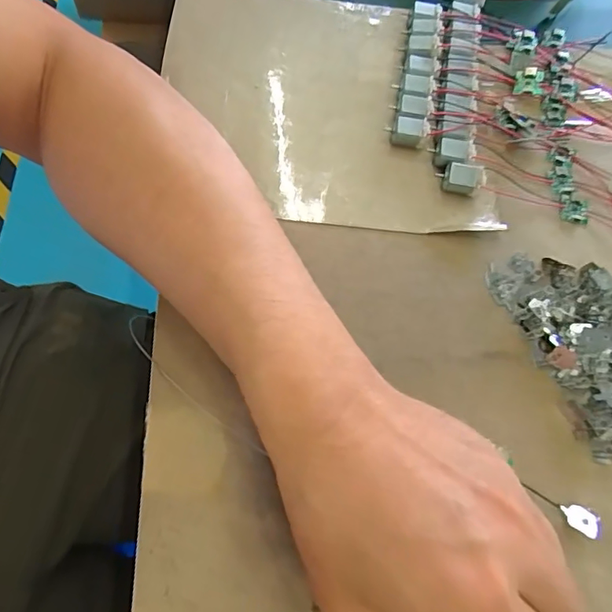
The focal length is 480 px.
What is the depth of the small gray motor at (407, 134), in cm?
33.7
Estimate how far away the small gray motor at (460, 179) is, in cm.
32.0
